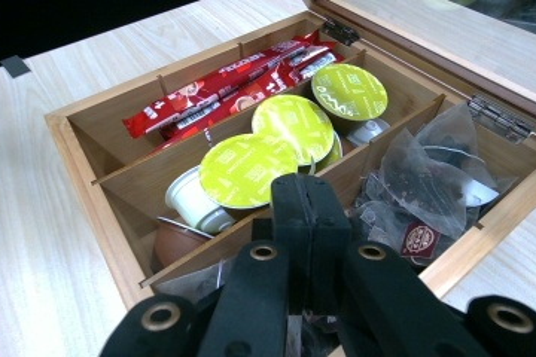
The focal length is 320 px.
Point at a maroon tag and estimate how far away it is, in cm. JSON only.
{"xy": [422, 235], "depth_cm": 16.6}
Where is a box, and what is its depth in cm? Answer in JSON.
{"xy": [124, 174], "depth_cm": 18.3}
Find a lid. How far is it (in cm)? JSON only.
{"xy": [514, 55], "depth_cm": 36.8}
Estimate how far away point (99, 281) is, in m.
0.22
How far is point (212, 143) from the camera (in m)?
0.21
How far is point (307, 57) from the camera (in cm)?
24.8
